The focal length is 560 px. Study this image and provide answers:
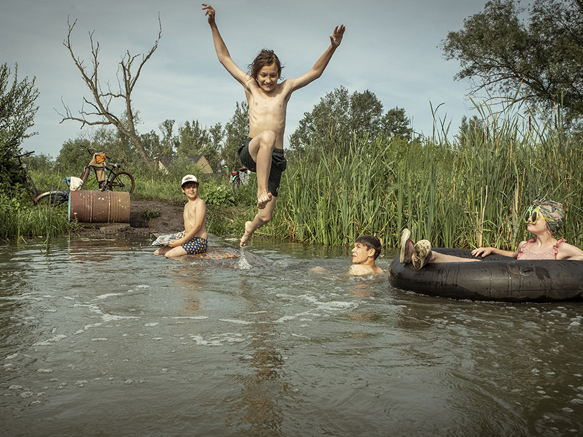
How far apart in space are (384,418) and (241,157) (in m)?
4.46

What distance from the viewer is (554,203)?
211 inches

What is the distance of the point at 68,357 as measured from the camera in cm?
304

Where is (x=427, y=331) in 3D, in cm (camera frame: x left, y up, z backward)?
(-91, -76, -379)

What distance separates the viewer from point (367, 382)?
8.95ft

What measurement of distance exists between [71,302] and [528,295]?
12.4ft

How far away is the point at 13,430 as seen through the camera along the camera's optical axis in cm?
212

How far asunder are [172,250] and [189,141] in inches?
1859

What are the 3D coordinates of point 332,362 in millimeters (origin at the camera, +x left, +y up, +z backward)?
(-220, -776, -3047)

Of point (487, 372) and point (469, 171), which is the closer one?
point (487, 372)

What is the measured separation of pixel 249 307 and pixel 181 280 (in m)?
1.55

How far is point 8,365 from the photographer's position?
2.87 metres

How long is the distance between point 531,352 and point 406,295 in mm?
1856

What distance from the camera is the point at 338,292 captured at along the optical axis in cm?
525

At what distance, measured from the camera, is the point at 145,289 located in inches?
203

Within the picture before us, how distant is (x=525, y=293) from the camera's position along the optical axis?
15.6ft

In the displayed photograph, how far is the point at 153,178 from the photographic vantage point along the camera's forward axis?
2334 centimetres

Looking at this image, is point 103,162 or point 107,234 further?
point 103,162

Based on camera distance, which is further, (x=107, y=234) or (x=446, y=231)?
(x=107, y=234)

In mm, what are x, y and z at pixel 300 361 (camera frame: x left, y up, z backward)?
(-48, -772, -3040)

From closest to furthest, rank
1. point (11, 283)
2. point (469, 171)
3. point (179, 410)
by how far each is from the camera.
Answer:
point (179, 410)
point (11, 283)
point (469, 171)

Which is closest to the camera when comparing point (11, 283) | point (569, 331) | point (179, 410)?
point (179, 410)

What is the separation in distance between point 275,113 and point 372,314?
275cm
